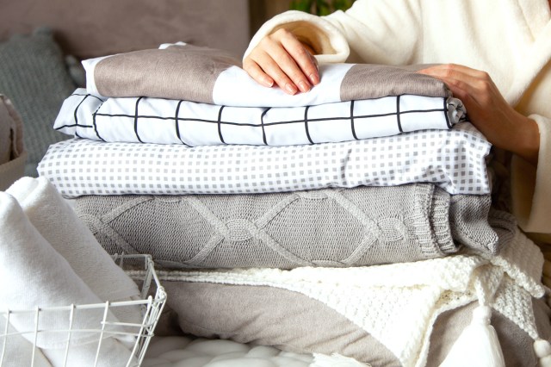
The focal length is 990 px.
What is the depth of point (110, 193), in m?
1.134
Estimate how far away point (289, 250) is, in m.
1.087
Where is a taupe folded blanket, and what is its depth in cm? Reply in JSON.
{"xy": [295, 225], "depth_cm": 107.7}
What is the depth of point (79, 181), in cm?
113.5
